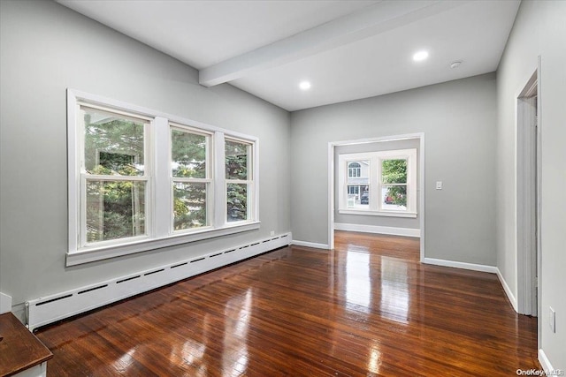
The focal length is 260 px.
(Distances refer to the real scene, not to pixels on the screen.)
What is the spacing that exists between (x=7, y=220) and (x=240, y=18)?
2.75m

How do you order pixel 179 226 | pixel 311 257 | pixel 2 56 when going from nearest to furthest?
pixel 2 56
pixel 179 226
pixel 311 257

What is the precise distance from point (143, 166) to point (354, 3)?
292cm

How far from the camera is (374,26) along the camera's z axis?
2.48 metres

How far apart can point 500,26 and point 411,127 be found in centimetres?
186

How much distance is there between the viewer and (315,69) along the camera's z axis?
3.77 m

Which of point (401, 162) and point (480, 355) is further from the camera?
point (401, 162)

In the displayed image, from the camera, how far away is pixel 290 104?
213 inches

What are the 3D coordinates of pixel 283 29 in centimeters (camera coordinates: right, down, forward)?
(0, -173, 288)

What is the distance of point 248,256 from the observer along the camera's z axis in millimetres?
4711

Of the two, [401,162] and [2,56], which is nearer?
[2,56]

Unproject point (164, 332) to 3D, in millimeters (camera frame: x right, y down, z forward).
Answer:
(-1025, 1251, 2297)

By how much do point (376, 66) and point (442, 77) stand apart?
1.20 meters

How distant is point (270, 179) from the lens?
529 centimetres

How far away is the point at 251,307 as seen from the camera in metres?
2.76

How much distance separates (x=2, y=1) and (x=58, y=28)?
38cm

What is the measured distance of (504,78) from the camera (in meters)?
3.23

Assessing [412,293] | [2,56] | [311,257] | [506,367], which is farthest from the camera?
[311,257]

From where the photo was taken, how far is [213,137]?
162 inches

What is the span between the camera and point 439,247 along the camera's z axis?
4.28 m

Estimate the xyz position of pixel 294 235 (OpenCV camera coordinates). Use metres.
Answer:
(0.24, 1.03, 5.83)

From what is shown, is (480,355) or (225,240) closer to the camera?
(480,355)

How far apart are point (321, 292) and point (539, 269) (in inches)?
78.3
